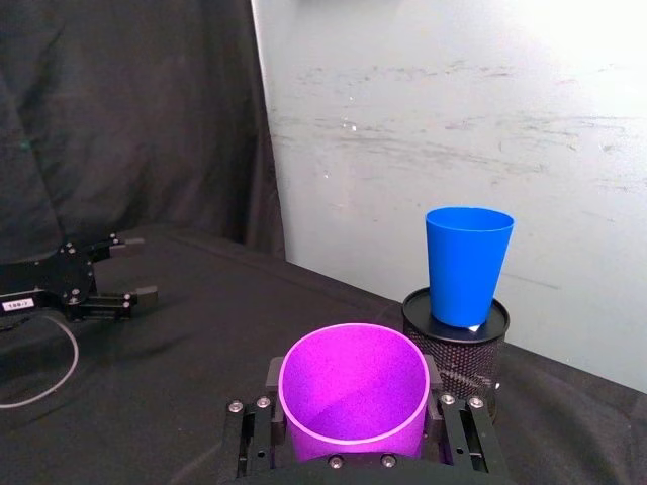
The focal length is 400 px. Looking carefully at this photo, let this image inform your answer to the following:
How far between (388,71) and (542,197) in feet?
1.16

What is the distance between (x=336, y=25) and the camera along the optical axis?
0.79 m

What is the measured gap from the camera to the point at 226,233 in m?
0.99

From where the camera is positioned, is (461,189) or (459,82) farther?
(461,189)

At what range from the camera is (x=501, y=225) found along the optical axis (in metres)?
0.30

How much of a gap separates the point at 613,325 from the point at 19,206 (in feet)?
3.24

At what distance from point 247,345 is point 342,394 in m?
0.30

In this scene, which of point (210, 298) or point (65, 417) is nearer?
point (65, 417)

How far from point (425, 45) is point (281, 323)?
523 millimetres

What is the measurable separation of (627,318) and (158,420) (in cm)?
64.3

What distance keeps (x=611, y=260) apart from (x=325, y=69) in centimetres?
63.0

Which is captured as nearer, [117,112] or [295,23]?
[117,112]

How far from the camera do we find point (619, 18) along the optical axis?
1.611 ft

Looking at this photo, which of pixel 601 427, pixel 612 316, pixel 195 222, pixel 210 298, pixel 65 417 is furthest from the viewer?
pixel 195 222

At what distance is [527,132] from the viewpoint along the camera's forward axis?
1.978 ft

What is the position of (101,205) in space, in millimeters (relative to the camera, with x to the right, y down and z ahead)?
(-435, -74, 779)

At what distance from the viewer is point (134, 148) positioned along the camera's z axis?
793mm

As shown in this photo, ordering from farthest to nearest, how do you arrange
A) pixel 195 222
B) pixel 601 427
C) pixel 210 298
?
pixel 195 222, pixel 210 298, pixel 601 427

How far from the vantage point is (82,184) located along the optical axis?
0.75m

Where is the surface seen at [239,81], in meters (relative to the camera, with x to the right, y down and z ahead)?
(-0.193, -0.374, 0.916)

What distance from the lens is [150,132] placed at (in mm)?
804

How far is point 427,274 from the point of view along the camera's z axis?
0.82 meters

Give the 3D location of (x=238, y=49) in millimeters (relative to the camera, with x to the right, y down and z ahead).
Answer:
(-192, -441, 897)
